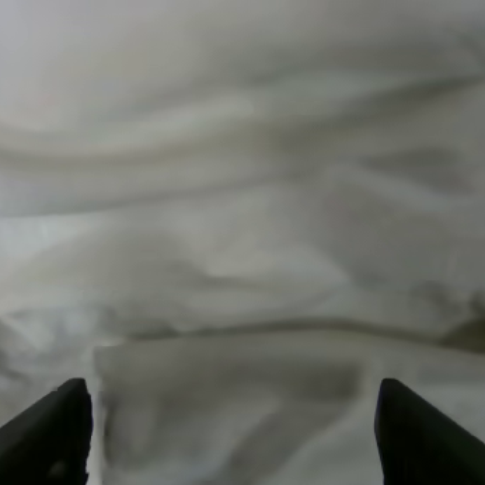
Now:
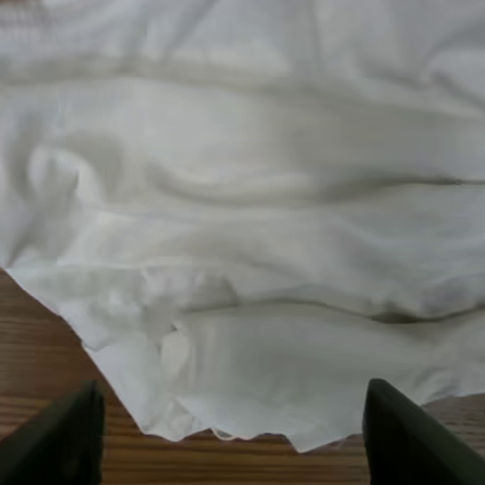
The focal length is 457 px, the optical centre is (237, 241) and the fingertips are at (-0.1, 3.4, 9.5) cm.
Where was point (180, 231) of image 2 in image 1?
[55, 238]
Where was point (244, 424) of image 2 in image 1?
out of view
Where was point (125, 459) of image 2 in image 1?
out of view
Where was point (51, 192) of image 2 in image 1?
out of view
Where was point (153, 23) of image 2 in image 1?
out of view
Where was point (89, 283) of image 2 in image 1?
out of view
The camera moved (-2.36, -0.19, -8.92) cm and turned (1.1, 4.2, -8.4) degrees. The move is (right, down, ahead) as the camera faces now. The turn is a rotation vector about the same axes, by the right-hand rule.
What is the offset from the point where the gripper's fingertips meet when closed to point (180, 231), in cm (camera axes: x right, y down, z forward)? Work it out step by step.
In image 1: (55, 238)
Lens distortion: small
Corrected for the turn = (55, 238) rotated by (-1.1, -4.2, 8.4) degrees = (17, 217)
Shift in x = 17 - 180 = -163 px
Pixels from centre = 17 - 237 = -220 px
Depth = (focal length * move right - pixels from centre * move ahead) / shift = (457 * (-2.36) - (-220) * (-8.92)) / (-163) = (-1078.52 - 1962.4) / (-163) = -3040.92 / (-163) = 18.7 cm
Right of the camera = (x - centre x) * depth / focal length = (180 - 237) * 18.7 / 457 = -2.3 cm
Down from the camera = (y - centre y) * depth / focal length = (231 - 241) * 18.7 / 457 = -0.4 cm
Offset = (right, down, depth) - fingertips = (-2.3, -0.4, 18.7) - (-0.1, 3.4, 9.5) = (-2.2, -3.8, 9.2) cm
If I closed now, would that point be between the fingertips? no
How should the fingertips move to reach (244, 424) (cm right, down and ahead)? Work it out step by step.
In image 1: out of view, so can't triangulate
Estimated depth: about 22.0 cm
Right of the camera = (x - centre x) * depth / focal length = (244 - 237) * 22.0 / 457 = 0.3 cm
Down from the camera = (y - centre y) * depth / focal length = (424 - 241) * 22.0 / 457 = 8.8 cm
Offset = (right, down, depth) - fingertips = (0.3, 8.8, 22.0) - (-0.1, 3.4, 9.5) = (0.4, 5.4, 12.5) cm
If I closed now, would that point be between the fingertips? no
